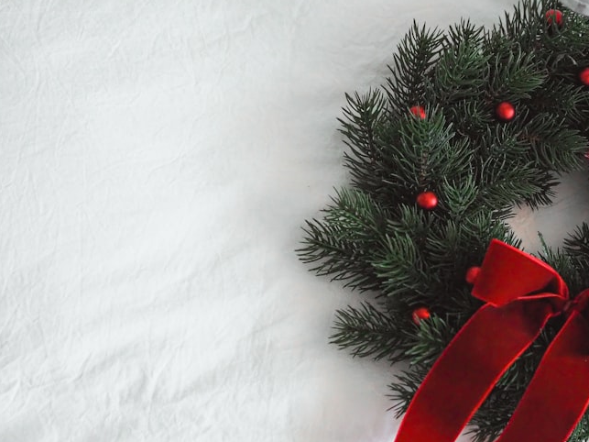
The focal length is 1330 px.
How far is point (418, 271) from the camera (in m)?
0.95
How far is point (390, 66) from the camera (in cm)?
106.0
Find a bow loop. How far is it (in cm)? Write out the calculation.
Location: (516, 277)
Edge pixels: (480, 270), (568, 289)
Apparent span = √((568 − 480)² + (289 − 270)²) = 90 px
True span ≈ 6.2 cm
Distance from the camera = focal length × true span / apparent span = 1330 × 6.2 / 90 = 91.6 cm
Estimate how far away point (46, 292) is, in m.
0.95
